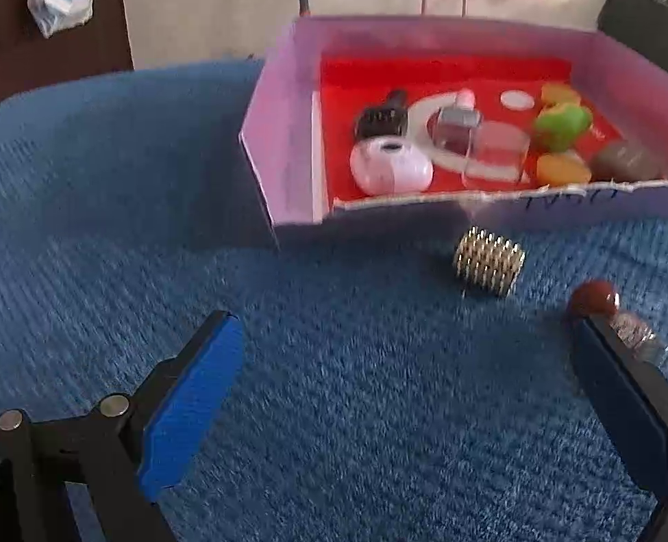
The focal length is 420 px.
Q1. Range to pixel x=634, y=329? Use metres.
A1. Its depth is about 0.142 metres.

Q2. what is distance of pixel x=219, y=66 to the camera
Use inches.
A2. 16.3 inches, roughly.

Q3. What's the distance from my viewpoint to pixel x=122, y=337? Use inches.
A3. Looks like 7.2 inches.

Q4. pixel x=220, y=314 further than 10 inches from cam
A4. no

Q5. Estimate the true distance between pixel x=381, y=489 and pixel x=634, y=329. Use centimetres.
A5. It comes to 11.8 centimetres.

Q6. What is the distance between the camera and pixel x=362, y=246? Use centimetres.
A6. Maybe 21.7 centimetres.

